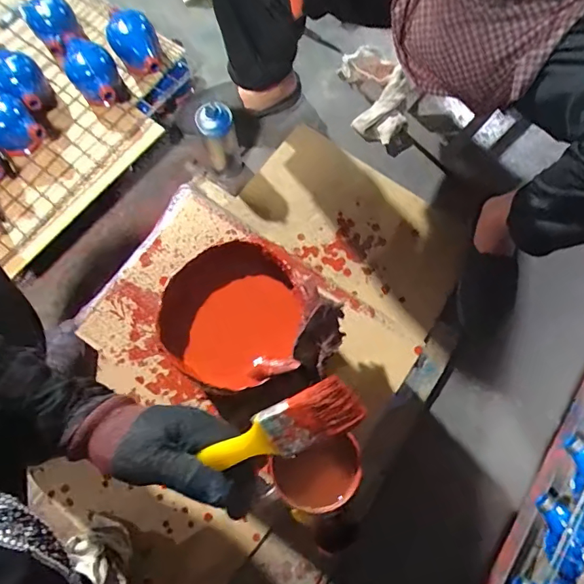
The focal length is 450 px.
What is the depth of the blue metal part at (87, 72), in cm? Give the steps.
Edges: (68, 43), (117, 101)
Actual size ~ 13.6 cm
Size in pixels = sqrt((117 - 68)**2 + (101 - 43)**2) = 76 px
Depth = focal length * actual size / size in pixels = 450 * 13.6 / 76 = 80.5 cm
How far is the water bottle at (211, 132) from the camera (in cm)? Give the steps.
Edges: (201, 105), (227, 169)
Actual size ~ 13.1 cm
Size in pixels = sqrt((227 - 201)**2 + (169 - 105)**2) = 69 px
Depth = focal length * actual size / size in pixels = 450 * 13.1 / 69 = 85.4 cm
